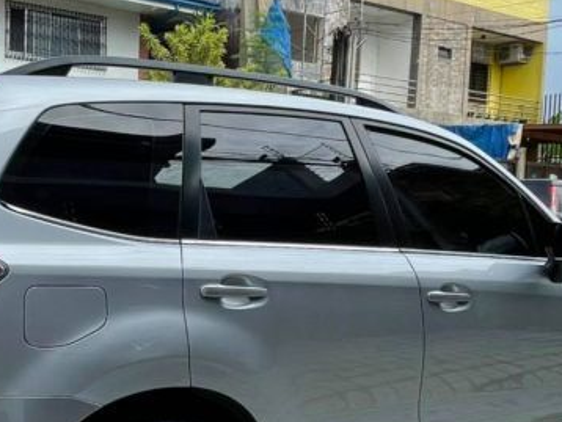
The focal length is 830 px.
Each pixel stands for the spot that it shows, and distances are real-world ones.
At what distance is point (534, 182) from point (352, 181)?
45.4 ft

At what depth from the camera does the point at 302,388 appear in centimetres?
272

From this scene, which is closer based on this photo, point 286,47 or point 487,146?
point 286,47

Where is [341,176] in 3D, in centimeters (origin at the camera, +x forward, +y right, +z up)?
(311, 22, 12)

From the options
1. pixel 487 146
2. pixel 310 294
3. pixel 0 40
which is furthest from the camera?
pixel 487 146

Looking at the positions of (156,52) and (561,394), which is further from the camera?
(156,52)

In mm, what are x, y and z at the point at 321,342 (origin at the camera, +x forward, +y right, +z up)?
(2769, 129, -440)

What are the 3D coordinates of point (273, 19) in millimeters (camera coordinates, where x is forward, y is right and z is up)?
(18012, -192, 4067)

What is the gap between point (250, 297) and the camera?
2590 mm

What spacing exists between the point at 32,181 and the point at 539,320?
227 centimetres

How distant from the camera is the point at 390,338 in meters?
2.99

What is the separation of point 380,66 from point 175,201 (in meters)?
22.1

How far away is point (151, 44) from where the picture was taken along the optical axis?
16470mm

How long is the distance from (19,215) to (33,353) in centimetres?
39

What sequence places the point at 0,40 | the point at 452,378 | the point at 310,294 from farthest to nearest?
1. the point at 0,40
2. the point at 452,378
3. the point at 310,294

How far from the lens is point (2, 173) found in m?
2.28

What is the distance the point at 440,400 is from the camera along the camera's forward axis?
3.20 m

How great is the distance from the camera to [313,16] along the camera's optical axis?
21.3 metres

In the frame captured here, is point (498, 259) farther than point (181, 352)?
Yes

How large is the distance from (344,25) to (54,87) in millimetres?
19782

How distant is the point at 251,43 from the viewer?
17433mm

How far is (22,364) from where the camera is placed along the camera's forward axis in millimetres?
2117

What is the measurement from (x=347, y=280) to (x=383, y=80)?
21.4m
